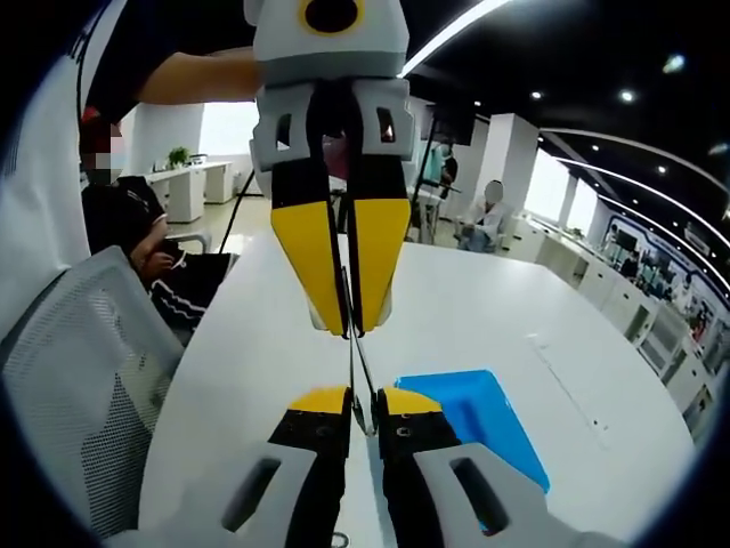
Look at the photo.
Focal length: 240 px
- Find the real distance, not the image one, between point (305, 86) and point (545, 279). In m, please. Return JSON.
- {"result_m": 0.99}
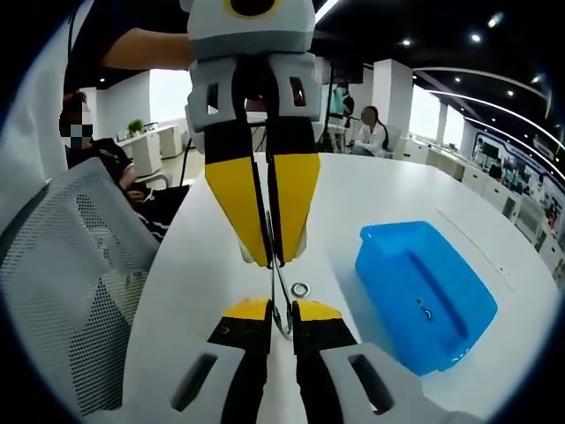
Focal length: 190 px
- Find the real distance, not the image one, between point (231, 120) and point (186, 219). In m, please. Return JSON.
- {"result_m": 0.25}
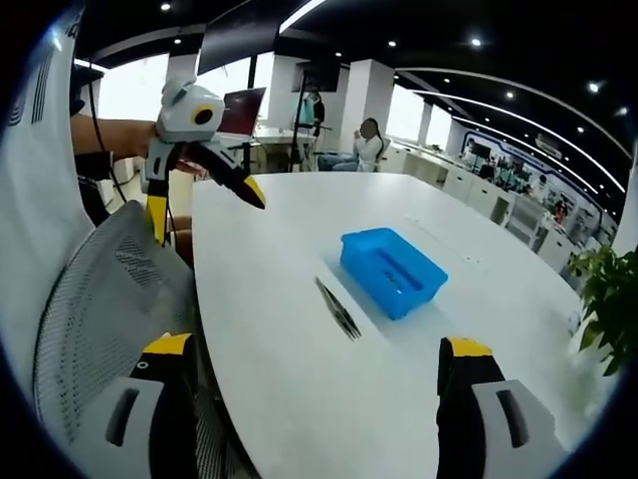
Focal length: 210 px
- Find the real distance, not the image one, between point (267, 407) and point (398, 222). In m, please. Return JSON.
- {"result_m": 0.54}
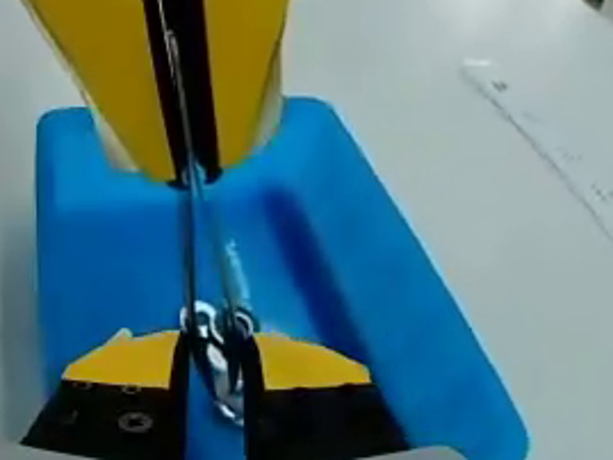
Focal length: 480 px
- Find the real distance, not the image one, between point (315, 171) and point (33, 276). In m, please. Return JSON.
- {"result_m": 0.13}
